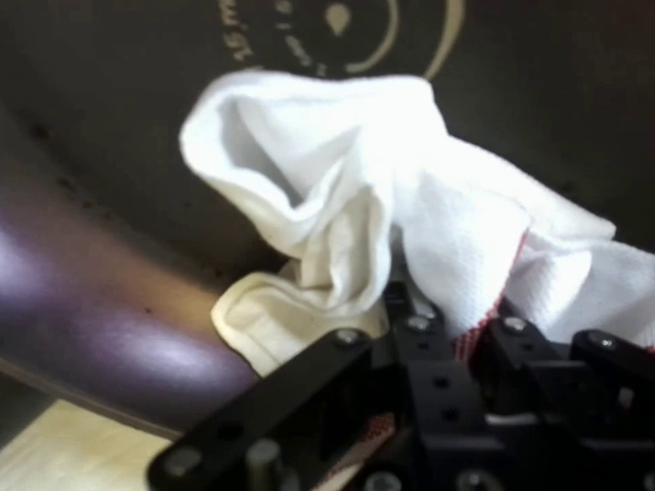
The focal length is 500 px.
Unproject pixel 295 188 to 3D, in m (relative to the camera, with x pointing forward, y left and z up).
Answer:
(0.155, 0.010, 0.018)

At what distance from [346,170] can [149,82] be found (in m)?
0.072

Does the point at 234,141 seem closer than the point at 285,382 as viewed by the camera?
No

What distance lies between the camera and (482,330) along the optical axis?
0.134 m

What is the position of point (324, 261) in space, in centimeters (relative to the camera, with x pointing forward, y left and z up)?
(16.1, 0.1, -0.5)

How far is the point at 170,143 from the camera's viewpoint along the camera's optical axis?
175 millimetres

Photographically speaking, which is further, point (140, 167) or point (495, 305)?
point (140, 167)

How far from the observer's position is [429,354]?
11.5 cm

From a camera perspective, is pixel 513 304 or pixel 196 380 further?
pixel 196 380

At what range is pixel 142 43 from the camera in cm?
15.6

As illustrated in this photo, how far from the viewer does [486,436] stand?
8.2 cm

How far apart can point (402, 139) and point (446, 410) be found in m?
0.082

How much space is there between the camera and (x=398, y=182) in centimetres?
14.4

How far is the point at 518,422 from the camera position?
97 mm

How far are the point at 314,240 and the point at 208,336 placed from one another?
69 mm

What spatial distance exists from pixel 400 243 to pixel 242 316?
2.91 inches

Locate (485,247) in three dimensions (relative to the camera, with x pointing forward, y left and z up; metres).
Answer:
(0.133, -0.042, 0.000)

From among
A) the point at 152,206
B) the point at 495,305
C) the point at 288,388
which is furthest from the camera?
the point at 152,206

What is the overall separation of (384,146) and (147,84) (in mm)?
81

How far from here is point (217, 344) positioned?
200 mm

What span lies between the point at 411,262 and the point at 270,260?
0.071 m

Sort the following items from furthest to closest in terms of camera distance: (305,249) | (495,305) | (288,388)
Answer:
(305,249)
(495,305)
(288,388)

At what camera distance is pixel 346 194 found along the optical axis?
0.491ft
